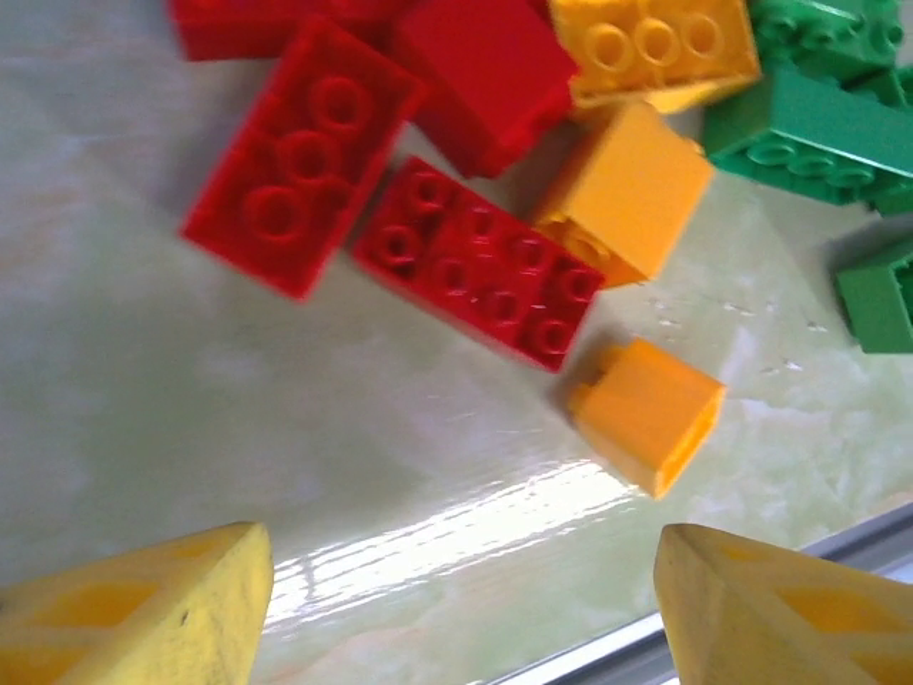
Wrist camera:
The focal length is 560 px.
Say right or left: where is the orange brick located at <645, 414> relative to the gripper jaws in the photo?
Right
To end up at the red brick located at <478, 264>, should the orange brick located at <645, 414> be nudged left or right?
Left
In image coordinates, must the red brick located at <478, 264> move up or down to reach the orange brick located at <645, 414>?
Down
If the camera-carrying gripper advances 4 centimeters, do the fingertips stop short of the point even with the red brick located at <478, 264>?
Yep
